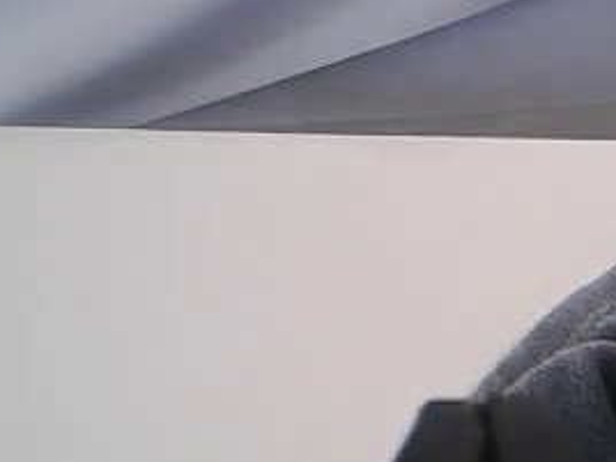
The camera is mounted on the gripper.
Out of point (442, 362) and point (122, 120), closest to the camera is point (442, 362).
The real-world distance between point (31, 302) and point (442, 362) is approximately 19.6 cm.
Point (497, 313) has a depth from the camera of 50.9 cm.
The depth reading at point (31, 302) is 54.8 cm.
